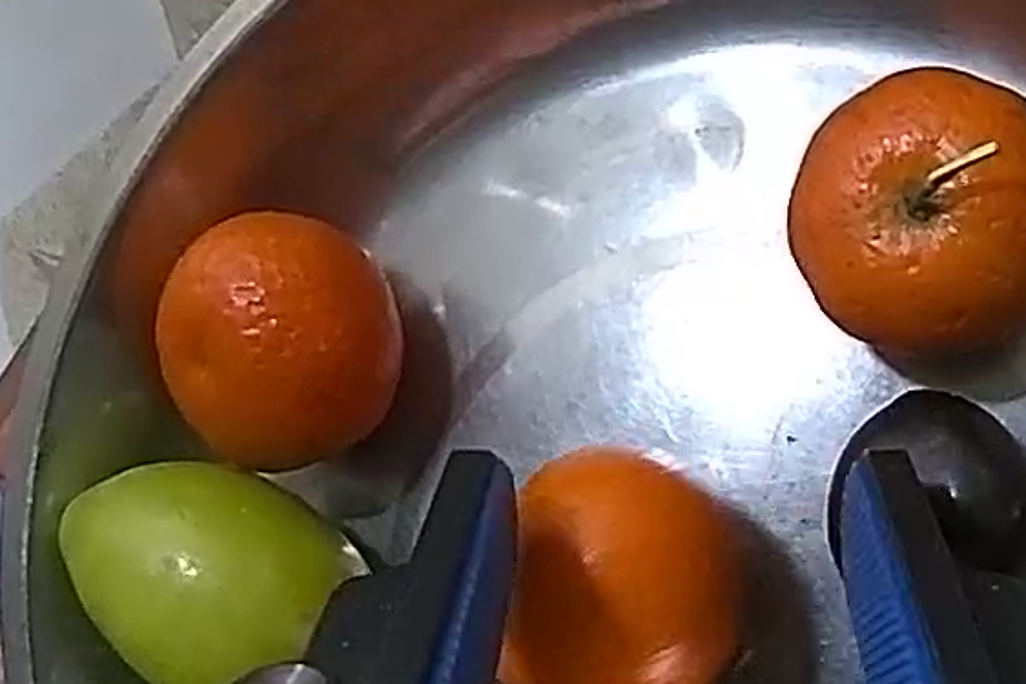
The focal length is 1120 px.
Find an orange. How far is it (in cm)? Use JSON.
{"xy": [274, 312], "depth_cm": 15.3}
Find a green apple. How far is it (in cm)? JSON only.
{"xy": [203, 568], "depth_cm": 14.4}
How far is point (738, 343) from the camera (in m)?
0.164
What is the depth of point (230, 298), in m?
0.154
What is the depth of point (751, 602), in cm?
15.3
